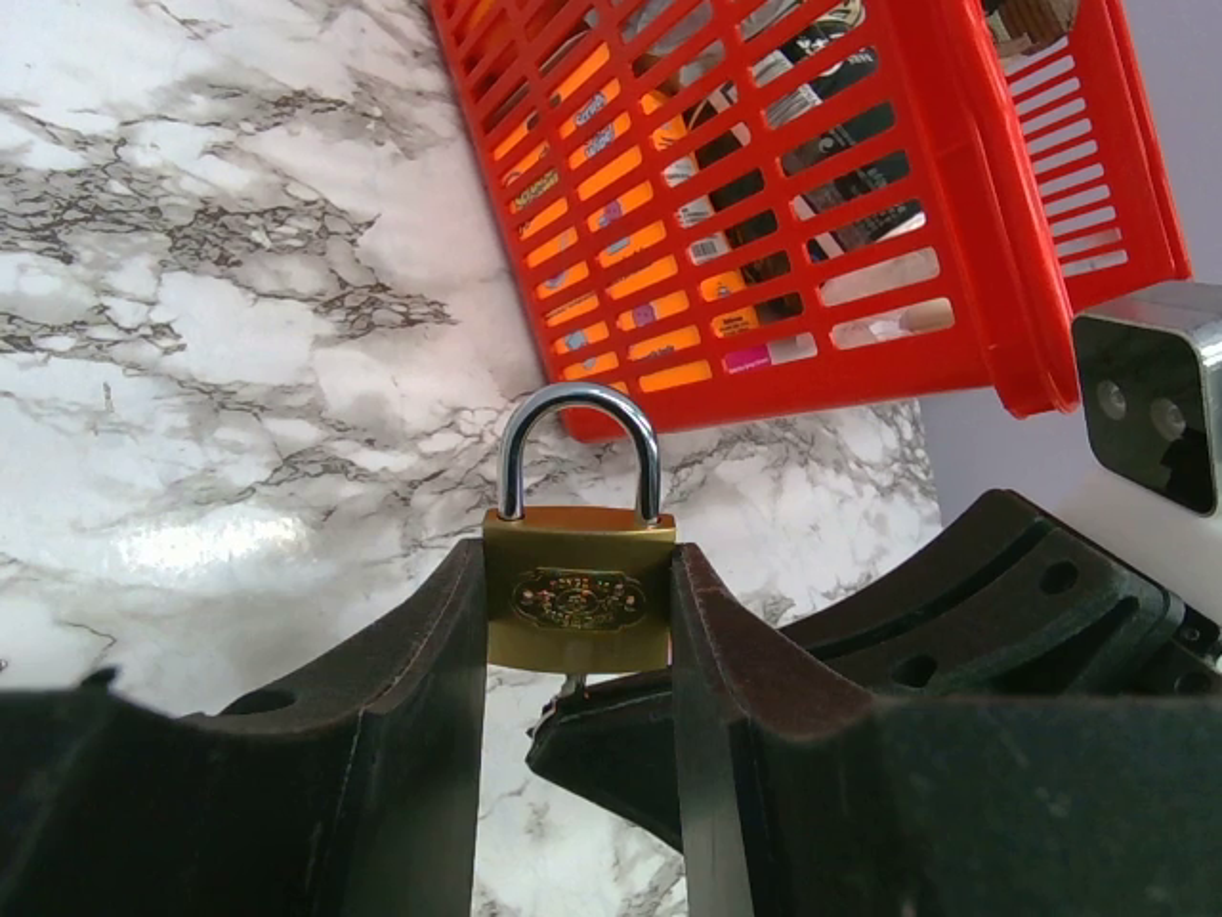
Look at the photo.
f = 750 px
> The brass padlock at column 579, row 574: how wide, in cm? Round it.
Roughly 4 centimetres.
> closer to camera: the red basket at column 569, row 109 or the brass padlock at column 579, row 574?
That's the brass padlock.
